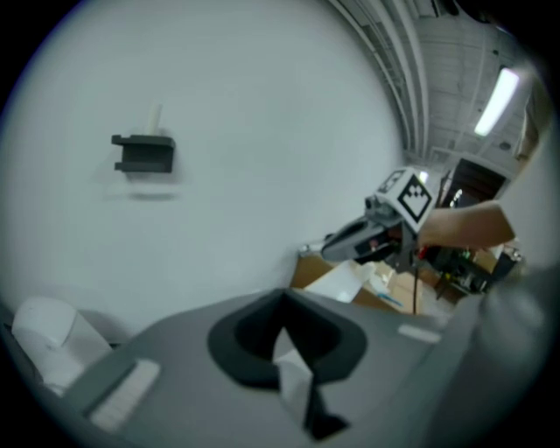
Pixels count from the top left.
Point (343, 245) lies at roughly 18.2cm from the camera.
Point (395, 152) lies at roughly 163.9cm from the camera.
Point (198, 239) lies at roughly 46.1cm from the camera.
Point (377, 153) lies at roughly 114.9cm from the camera.
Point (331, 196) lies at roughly 87.2cm from the camera.
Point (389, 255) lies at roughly 17.5cm from the camera.
